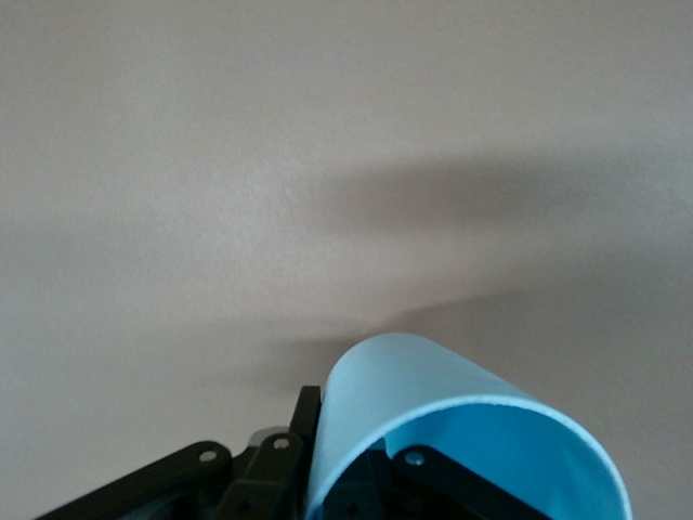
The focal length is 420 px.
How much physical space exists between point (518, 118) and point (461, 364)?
112 millimetres

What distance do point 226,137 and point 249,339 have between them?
0.100 meters

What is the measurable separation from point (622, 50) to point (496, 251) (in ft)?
0.328

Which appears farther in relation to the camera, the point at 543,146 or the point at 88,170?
the point at 88,170

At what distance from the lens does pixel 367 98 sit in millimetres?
191

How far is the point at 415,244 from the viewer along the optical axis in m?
0.197

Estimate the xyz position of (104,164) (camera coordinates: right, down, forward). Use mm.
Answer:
(-122, -50, 207)

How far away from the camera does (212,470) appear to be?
0.344 feet

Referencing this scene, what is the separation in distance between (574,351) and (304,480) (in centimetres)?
14.4

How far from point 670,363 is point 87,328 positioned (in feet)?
0.947

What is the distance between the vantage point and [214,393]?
0.711ft

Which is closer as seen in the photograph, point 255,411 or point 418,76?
point 418,76

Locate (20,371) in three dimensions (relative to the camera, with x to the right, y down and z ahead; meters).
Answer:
(-0.179, 0.058, 0.226)

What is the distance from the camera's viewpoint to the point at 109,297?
0.707 feet

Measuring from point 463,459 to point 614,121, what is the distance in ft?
0.525

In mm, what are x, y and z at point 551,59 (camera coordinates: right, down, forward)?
(88, -90, 181)

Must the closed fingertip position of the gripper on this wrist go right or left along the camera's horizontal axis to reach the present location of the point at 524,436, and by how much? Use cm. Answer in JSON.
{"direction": "right", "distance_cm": 7.5}

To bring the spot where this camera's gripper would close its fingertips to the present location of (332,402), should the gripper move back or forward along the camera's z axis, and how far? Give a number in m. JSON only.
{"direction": "back", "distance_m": 0.023}

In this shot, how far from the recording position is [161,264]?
0.211m

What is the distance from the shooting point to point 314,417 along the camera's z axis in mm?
138

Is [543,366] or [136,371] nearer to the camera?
[543,366]

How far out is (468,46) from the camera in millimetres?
184

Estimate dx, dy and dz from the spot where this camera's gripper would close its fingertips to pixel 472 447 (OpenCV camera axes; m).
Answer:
(0.062, 0.015, 0.012)

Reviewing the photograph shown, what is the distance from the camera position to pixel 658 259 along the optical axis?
0.615ft

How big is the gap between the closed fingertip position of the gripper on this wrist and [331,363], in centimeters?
4.7
